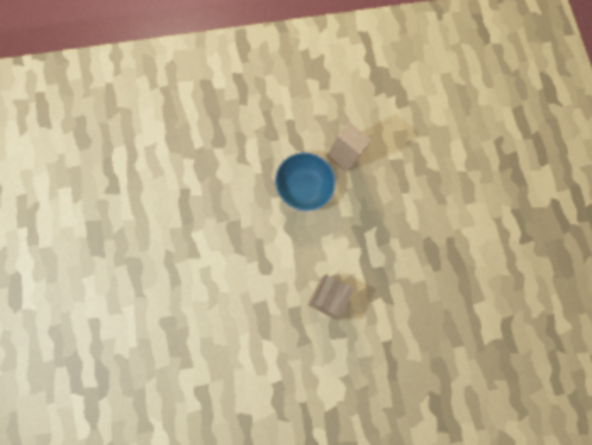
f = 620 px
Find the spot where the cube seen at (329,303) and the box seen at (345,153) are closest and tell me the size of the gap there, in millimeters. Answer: 157
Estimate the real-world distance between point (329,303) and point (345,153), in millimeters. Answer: 203
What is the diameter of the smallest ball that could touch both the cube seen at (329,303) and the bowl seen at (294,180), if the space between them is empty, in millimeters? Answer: 90
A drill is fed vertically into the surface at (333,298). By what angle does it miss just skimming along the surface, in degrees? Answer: 90
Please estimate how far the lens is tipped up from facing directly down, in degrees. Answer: 14
